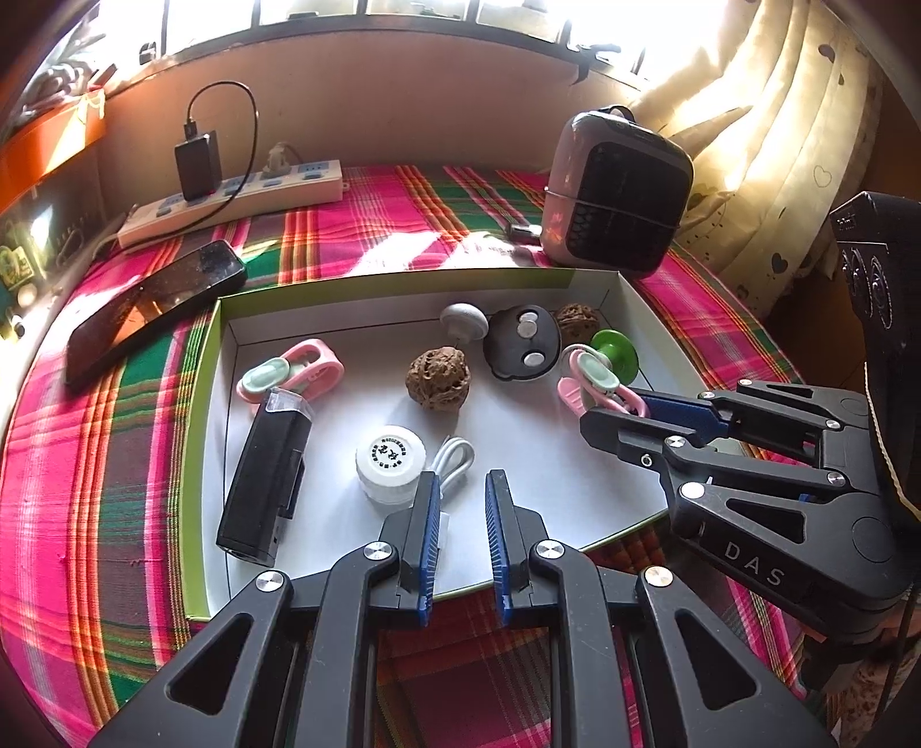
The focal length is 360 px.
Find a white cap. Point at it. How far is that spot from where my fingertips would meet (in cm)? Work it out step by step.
Where the fingertips would meet: at (459, 483), depth ≈ 13.1 cm
White cap: at (391, 455), depth ≈ 12.9 cm
Forward = object depth - fingertip depth = 12.9 - 13.1 = -0.2 cm
Right of the fingertips ≈ -2.5 cm
Down from the fingertips ≈ -1.1 cm
Distance = √(forward² + right² + down²) = √((-0.2)² + (-2.5)² + (-1.1)²) = 2.7 cm
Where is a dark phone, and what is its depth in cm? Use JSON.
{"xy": [193, 281], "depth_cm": 18.5}
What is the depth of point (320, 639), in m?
0.049
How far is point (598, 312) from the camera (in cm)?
23.3
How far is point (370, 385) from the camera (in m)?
0.168
